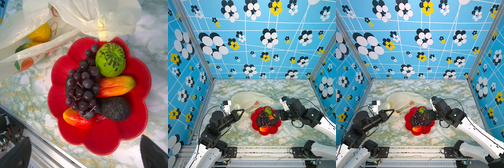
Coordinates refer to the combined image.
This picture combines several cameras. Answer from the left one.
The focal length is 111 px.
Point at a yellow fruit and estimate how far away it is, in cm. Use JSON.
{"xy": [40, 33], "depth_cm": 36.3}
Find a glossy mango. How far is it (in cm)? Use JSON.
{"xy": [115, 86], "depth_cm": 24.3}
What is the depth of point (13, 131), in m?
0.41
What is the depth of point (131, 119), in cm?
23.7
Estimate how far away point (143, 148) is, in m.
0.09
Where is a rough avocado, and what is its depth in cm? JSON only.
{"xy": [115, 108], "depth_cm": 22.4}
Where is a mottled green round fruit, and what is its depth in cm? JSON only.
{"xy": [110, 59], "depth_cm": 21.7}
